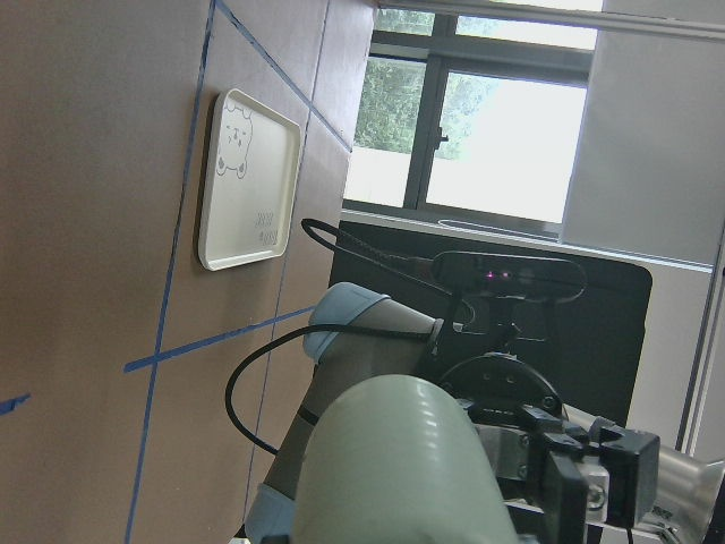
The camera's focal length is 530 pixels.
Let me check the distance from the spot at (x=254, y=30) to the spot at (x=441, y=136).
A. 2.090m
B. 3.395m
A. 2.090m
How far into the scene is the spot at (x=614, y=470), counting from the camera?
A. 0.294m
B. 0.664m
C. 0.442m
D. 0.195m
D. 0.195m
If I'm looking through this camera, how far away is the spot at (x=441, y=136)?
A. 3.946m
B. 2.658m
B. 2.658m
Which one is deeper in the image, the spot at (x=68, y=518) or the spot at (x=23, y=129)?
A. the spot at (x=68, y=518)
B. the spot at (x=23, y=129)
A. the spot at (x=68, y=518)
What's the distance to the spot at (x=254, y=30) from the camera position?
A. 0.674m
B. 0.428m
A. 0.674m
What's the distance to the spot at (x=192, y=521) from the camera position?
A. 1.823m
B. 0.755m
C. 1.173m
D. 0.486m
B. 0.755m
